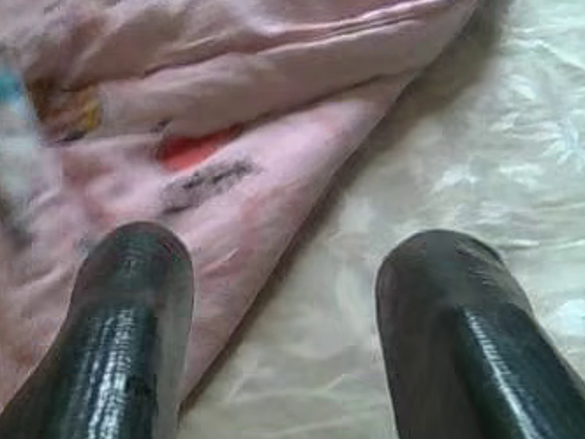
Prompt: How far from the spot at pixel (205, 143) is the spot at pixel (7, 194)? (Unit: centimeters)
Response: 14.9cm

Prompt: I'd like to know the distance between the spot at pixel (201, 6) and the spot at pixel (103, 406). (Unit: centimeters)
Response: 47.4cm

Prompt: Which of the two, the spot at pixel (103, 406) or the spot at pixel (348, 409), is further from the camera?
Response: the spot at pixel (348, 409)

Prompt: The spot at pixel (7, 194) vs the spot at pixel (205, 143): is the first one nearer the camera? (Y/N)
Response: Y

